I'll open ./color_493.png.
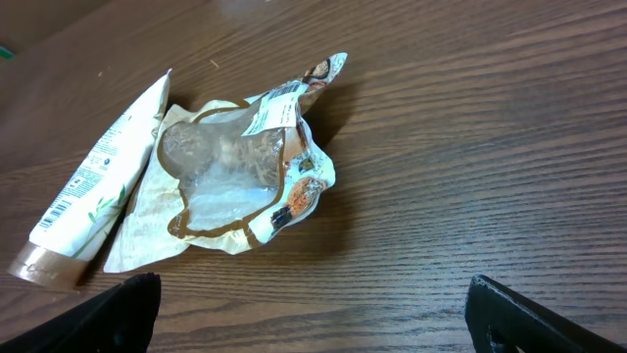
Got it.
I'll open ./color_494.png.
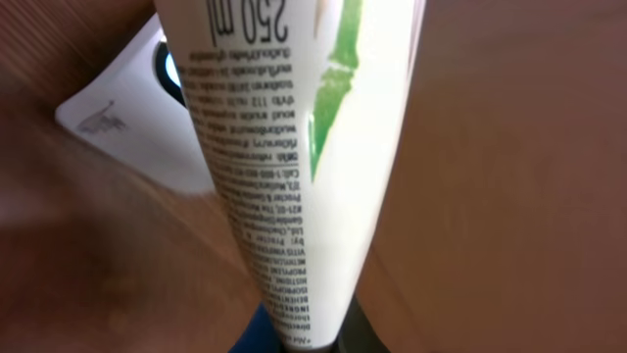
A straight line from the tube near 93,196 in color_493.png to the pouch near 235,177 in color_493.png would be 14.8 cm long.
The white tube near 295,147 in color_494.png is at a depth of 5.1 cm.
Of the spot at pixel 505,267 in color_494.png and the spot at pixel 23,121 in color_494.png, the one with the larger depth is the spot at pixel 505,267 in color_494.png.
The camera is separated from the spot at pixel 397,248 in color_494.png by 47.5 cm.
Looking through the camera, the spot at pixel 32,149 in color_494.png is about 15.0 cm away.
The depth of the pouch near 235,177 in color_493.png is 20.7 cm.
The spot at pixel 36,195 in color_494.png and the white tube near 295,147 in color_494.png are 16.4 cm apart.
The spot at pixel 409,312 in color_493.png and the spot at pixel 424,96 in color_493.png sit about 13.5 cm from each other.
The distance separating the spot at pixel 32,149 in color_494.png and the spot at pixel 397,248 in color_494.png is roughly 43.5 cm.
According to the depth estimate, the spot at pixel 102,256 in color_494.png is 17.2 cm from the camera.
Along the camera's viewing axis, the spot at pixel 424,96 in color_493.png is 21.1 cm out.
